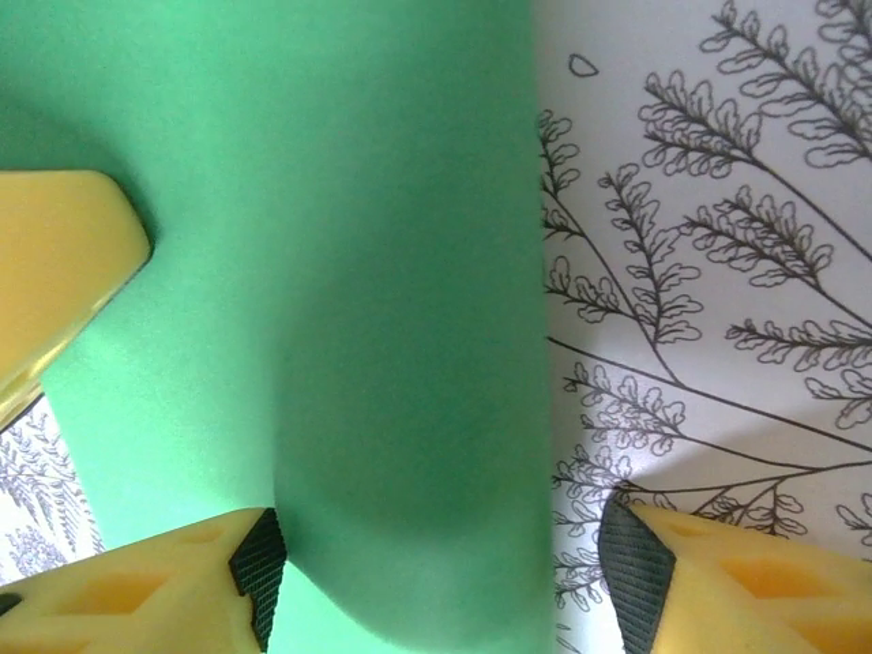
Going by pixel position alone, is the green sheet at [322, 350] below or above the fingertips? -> The green sheet at [322, 350] appears above the fingertips in the photo.
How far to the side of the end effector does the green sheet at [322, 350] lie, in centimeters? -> The off-center distance of the green sheet at [322, 350] from the gripper centerline is 2.1 centimeters left.
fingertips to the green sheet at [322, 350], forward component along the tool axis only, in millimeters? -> The remaining forward travel before the fingers are even with the green sheet at [322, 350] is 11 millimeters.
